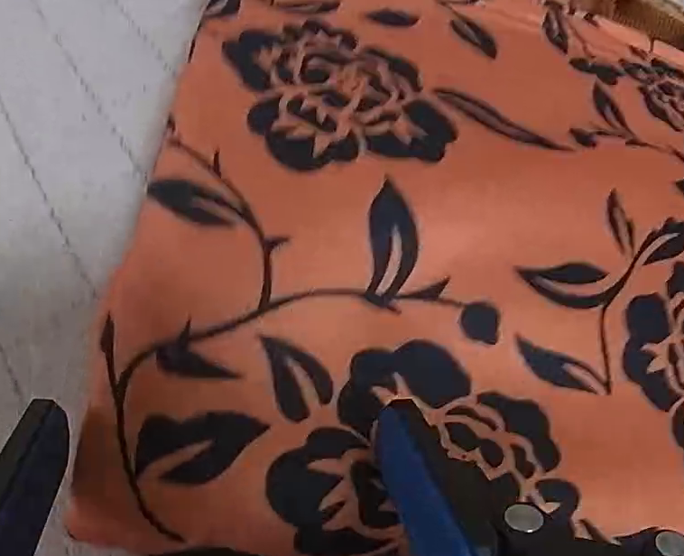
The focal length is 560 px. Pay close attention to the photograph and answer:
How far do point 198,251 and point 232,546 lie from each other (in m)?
0.071

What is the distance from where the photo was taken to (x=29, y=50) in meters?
0.197

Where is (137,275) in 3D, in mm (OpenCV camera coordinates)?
(-49, 0, 127)

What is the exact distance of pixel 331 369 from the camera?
0.428 ft

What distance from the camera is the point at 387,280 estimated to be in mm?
143

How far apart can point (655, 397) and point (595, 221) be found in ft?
0.189

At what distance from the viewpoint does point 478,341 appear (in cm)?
14.1

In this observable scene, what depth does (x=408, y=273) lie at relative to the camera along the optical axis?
14.6cm

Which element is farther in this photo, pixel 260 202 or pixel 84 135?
pixel 84 135

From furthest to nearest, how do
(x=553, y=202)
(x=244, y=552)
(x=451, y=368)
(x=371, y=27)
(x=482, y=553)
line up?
1. (x=371, y=27)
2. (x=553, y=202)
3. (x=451, y=368)
4. (x=244, y=552)
5. (x=482, y=553)

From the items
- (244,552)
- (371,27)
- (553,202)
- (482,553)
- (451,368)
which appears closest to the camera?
(482,553)

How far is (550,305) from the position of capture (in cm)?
14.9

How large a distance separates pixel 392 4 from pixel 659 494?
199 millimetres

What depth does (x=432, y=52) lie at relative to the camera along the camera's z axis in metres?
0.197

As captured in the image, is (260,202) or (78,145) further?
(78,145)

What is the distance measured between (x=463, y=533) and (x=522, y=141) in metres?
0.138

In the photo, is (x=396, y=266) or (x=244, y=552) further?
(x=396, y=266)

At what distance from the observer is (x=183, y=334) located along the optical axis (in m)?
0.125

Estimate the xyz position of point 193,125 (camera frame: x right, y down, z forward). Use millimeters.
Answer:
(-42, -44, 153)

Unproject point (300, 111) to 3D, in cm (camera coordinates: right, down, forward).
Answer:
(-1.2, -5.1, 16.6)

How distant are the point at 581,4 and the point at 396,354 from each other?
0.733 feet

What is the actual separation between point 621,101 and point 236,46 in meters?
0.158

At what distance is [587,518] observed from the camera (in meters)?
0.122
